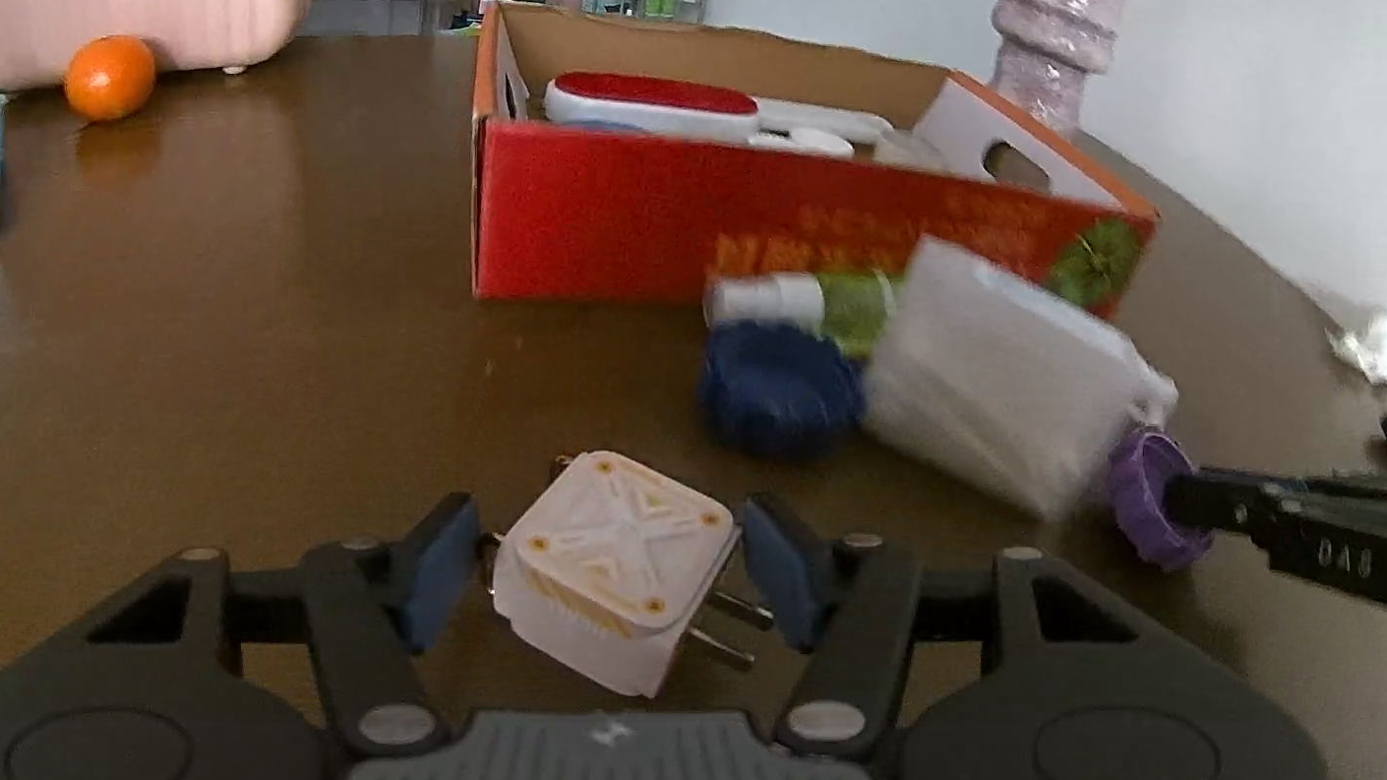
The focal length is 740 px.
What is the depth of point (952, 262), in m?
0.207
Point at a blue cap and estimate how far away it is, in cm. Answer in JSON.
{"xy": [775, 388], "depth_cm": 22.3}
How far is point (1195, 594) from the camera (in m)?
0.187
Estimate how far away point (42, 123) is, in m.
0.374
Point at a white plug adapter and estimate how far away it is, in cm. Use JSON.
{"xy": [613, 583], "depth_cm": 12.5}
